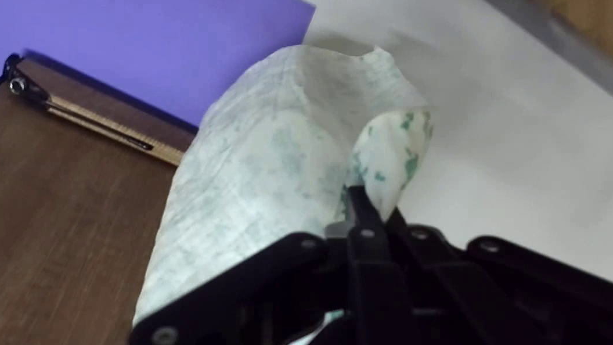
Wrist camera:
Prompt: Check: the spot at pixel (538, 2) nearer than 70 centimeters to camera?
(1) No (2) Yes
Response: 2

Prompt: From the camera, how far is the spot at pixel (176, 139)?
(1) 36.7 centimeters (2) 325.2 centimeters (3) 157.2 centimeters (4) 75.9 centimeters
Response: 1

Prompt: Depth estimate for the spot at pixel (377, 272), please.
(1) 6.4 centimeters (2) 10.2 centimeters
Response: 2

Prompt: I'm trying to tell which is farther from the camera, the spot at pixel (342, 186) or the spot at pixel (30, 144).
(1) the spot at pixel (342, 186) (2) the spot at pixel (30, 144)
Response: 2

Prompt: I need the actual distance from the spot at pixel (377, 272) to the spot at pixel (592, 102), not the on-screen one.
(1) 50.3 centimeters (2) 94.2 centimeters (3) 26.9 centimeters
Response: 1

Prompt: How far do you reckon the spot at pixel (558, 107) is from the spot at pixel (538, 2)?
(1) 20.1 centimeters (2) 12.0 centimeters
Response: 2

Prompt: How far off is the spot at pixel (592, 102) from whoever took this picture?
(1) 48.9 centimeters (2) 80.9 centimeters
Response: 1

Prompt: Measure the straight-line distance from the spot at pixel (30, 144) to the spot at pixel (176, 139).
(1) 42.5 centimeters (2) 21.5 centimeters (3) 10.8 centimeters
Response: 3

